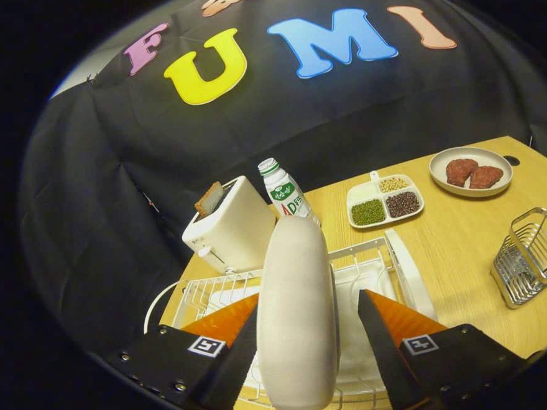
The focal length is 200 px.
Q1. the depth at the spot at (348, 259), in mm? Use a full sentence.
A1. The estimated depth of the spot at (348, 259) from the camera is 301mm.

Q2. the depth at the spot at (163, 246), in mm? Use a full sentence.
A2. The estimated depth of the spot at (163, 246) from the camera is 858mm.

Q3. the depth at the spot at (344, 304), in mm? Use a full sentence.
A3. The estimated depth of the spot at (344, 304) from the camera is 232mm.

